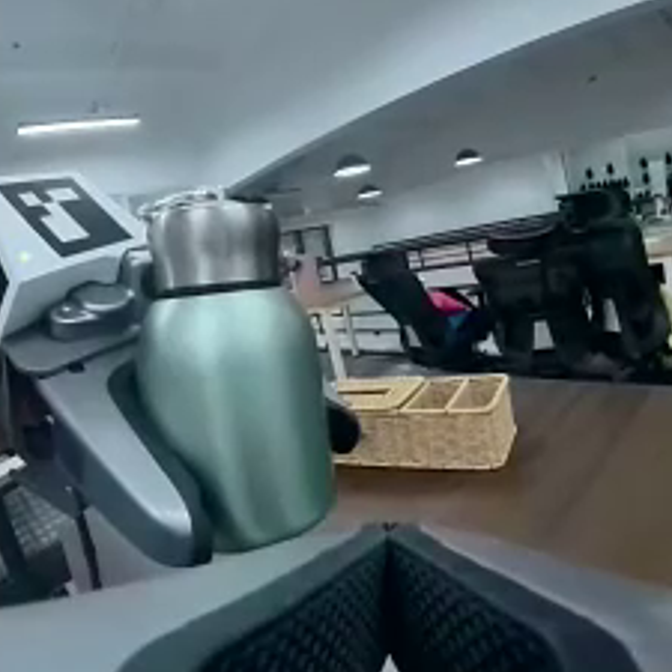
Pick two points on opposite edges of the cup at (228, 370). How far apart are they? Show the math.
True span ≈ 6.5 cm
Opposite edges: (140, 393), (314, 349)
Span in pixels = √((314 − 140)² + (393 − 349)²) = 179 px
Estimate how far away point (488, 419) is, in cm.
57.6
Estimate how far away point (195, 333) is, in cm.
14.7
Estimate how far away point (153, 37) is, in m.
3.920
